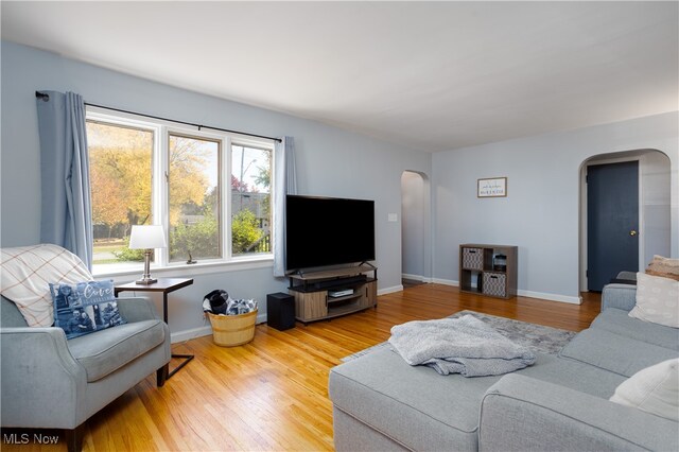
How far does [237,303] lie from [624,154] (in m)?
5.82

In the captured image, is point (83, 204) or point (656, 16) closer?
point (656, 16)

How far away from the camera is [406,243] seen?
6.85m

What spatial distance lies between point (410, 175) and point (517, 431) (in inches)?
245

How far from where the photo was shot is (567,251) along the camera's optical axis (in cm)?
473

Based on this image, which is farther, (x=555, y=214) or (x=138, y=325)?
(x=555, y=214)

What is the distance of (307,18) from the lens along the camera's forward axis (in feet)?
6.86

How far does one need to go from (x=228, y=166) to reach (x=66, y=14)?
1773mm

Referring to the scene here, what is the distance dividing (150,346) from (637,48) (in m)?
4.12

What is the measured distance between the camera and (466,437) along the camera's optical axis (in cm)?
110

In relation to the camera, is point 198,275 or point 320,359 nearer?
point 320,359

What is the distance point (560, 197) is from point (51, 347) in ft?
18.9

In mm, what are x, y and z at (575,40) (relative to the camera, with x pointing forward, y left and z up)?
(2367, -1720, 1349)

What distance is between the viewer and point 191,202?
3416 mm

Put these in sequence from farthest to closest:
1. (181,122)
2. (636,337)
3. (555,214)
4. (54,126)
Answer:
(555,214), (181,122), (54,126), (636,337)

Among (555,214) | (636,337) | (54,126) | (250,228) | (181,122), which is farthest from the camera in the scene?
(555,214)

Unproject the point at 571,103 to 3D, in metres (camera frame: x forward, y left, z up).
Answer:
(3.62, -2.58, 1.36)

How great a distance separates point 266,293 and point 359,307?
119 centimetres

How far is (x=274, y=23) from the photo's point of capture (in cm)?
215

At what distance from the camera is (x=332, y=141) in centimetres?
453

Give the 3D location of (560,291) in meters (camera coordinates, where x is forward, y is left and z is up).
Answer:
(4.80, -3.27, -0.96)

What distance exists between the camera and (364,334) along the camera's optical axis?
11.2 ft

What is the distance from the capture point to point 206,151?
139 inches
